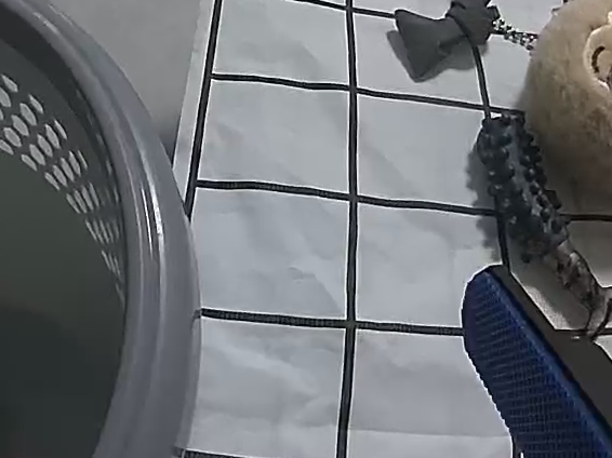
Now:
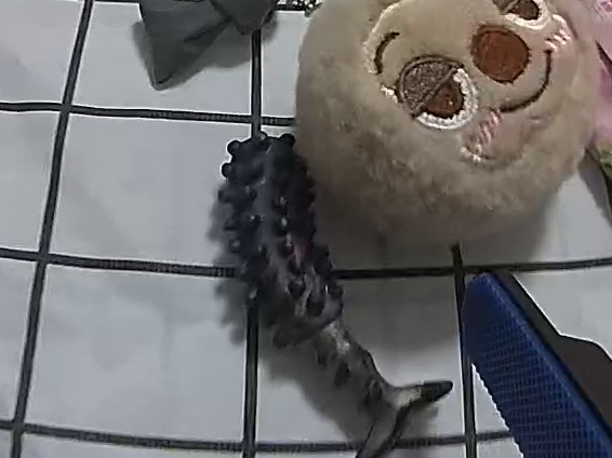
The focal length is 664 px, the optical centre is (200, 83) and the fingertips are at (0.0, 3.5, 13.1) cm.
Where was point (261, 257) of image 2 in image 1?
[519, 195]
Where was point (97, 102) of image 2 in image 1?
[374, 86]
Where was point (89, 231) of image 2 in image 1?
[383, 180]
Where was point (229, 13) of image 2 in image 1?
[468, 30]
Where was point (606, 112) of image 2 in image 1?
out of view
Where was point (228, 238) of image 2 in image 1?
[487, 185]
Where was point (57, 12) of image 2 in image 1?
[325, 17]
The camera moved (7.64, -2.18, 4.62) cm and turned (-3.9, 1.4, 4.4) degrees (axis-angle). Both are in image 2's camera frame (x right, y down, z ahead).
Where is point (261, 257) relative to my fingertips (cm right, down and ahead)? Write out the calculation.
Match in image 1: (519, 195)
Lens distortion: too large to triangulate
Estimated depth ~ 13.0 cm
Right of the camera = (x - centre x) * depth / focal length = (261 - 200) * 13.0 / 664 = 1.2 cm
Down from the camera = (y - centre y) * depth / focal length = (257 - 83) * 13.0 / 664 = 3.4 cm
Offset = (right, down, depth) - fingertips = (1.2, 3.4, 13.0) - (0.0, 3.5, 13.1) = (1.2, -0.1, -0.1) cm
Would closing now pinch that exact spot? yes
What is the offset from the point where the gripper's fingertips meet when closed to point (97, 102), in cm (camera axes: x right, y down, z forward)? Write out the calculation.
Match in image 1: (374, 86)
Lens distortion: small
With the camera's turn undone = (374, 86) rotated by (3.9, -1.4, -4.4) degrees = (355, 28)
Parallax in x = 355 - 97 = 258 px
Pixels from centre = 355 - 200 = 155 px
Depth = (focal length * move right - pixels from centre * move ahead) / parallax = (664 * 7.64 - 155 * 4.62) / 258 = (5072.96 - 716.1) / 258 = 4356.86 / 258 = 16.9 cm
Right of the camera = (x - centre x) * depth / focal length = (97 - 200) * 16.9 / 664 = -2.6 cm
Down from the camera = (y - centre y) * depth / focal length = (102 - 83) * 16.9 / 664 = 0.5 cm
Offset = (right, down, depth) - fingertips = (-2.6, 0.5, 16.9) - (0.0, 3.5, 13.1) = (-2.6, -3.0, 3.8) cm
Would closing now pinch that exact spot? no
